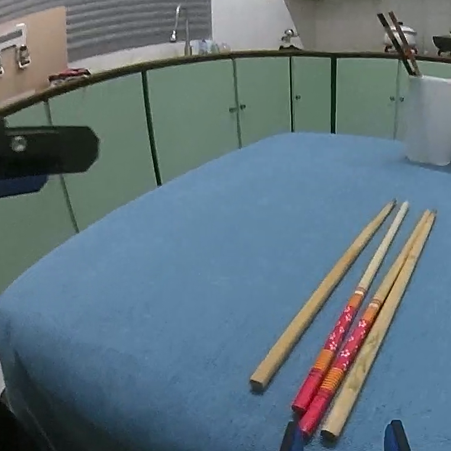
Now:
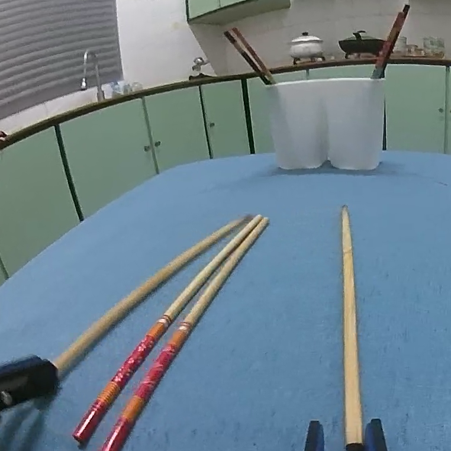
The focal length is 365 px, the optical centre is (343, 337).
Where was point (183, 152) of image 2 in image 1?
[267, 120]
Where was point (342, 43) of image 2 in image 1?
[436, 39]
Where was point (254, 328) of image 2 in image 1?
out of view
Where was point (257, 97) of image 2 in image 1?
[345, 78]
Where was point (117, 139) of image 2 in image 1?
[203, 96]
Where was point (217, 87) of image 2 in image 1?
[307, 62]
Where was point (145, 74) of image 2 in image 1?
[234, 36]
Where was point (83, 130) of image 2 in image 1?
[169, 81]
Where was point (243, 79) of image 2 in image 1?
[333, 57]
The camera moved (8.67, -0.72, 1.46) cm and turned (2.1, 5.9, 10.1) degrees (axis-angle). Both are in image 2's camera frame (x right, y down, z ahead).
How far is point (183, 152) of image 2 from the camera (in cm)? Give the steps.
In image 1: (267, 120)
Lens distortion: too large to triangulate
Depth: about 169.3 cm
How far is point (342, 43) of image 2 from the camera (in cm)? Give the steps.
In image 1: (436, 39)
Lens distortion: too large to triangulate
Depth: about 175.7 cm
